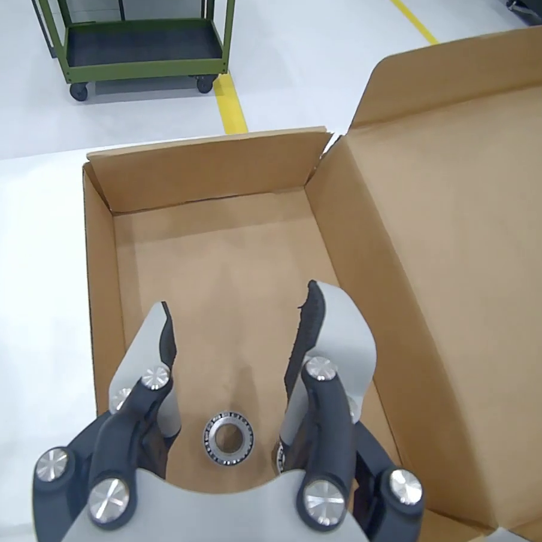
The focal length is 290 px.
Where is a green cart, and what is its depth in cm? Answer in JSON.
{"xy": [176, 47], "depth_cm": 105.3}
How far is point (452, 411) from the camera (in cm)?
16.9
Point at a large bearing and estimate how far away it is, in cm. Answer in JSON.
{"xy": [229, 420], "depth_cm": 20.9}
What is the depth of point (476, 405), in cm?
16.3
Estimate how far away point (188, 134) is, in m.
1.08
